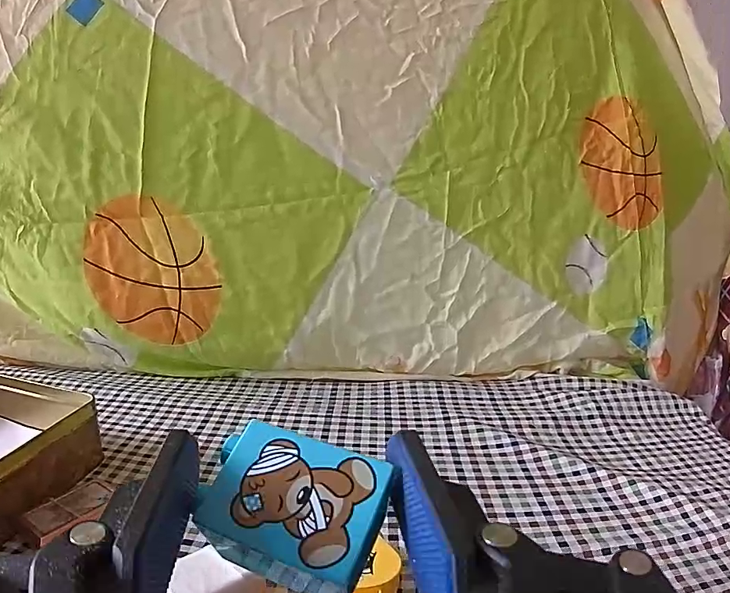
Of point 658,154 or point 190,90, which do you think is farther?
point 658,154

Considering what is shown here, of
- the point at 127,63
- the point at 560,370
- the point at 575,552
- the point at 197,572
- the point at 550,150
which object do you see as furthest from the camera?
the point at 560,370

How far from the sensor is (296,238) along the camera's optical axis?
0.477 metres

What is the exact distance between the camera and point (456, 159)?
0.486 m

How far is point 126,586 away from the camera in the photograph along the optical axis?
2.37 inches

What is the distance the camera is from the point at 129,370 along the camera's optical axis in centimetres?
50.6

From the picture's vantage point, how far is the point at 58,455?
26.3 cm

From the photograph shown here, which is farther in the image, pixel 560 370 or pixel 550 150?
pixel 560 370

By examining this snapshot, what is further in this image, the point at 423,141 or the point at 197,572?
the point at 423,141

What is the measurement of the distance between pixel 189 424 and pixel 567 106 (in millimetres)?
528

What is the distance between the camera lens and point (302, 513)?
96 millimetres

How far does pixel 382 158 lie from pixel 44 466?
40.9cm

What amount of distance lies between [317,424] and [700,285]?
1.890 feet

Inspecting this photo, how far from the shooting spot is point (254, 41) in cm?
43.9

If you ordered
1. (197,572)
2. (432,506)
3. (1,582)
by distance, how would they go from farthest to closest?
1. (197,572)
2. (432,506)
3. (1,582)

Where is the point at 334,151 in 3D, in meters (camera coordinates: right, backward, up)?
(-0.028, -0.469, 0.146)

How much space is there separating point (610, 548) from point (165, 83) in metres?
0.554

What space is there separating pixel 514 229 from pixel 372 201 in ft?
0.520

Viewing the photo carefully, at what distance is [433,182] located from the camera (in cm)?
48.7

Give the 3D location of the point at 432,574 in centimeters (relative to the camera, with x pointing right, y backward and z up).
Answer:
(1.4, -7.7, -5.1)

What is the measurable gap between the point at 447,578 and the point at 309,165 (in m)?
0.441

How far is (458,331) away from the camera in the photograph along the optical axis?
0.515 meters

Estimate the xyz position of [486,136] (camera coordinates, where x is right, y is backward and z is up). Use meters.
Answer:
(0.135, -0.486, 0.171)
